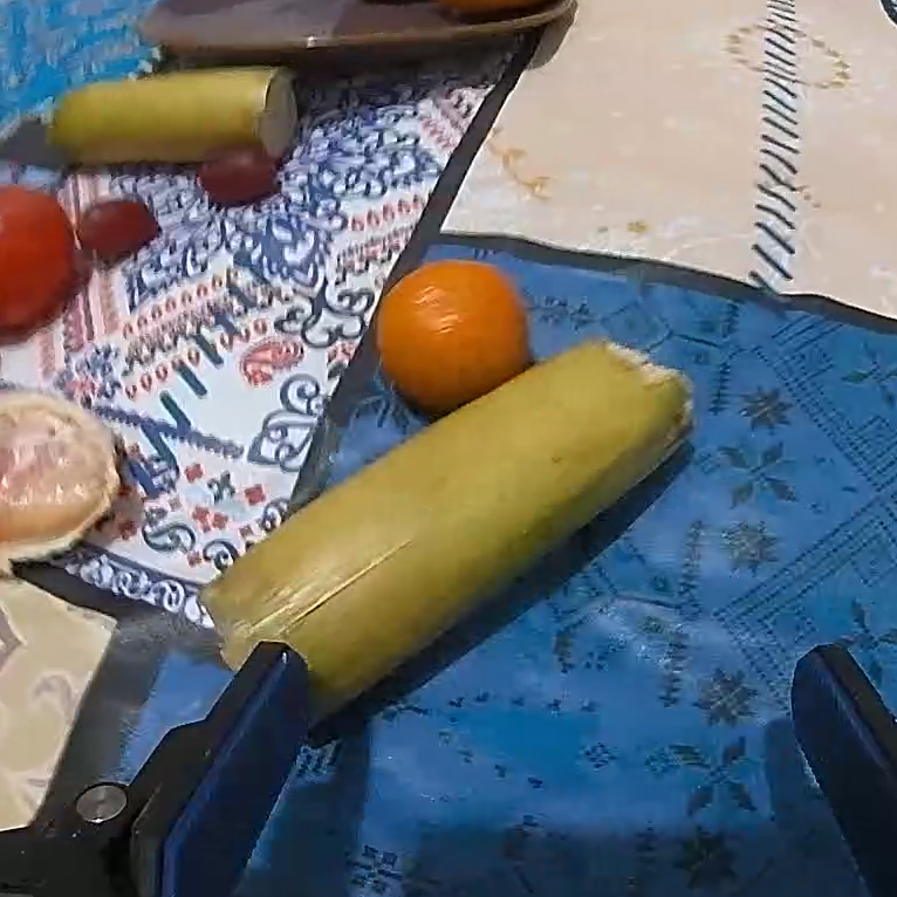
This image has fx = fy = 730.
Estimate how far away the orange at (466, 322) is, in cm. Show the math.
True span ≈ 3.7 cm
Edges: (381, 365), (519, 297)
Span in pixels = √((519 - 381)² + (365 - 297)²) = 154 px
Depth = focal length × true span / span in pixels = 730 × 3.7 / 154 = 17.5 cm
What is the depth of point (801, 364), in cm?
18.7
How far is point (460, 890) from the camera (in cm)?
12.1
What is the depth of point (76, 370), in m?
0.178
